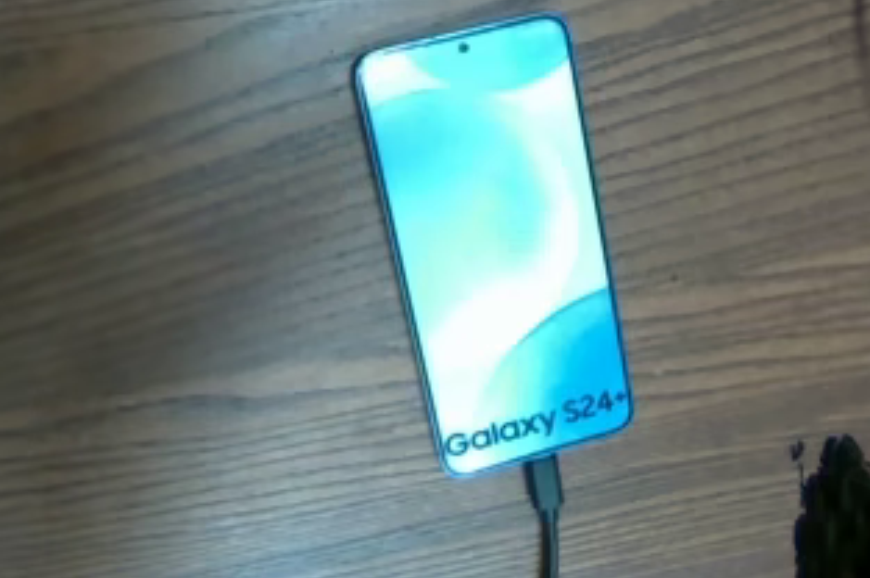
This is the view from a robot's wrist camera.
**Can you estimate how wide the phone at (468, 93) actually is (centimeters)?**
About 7.3 centimetres.

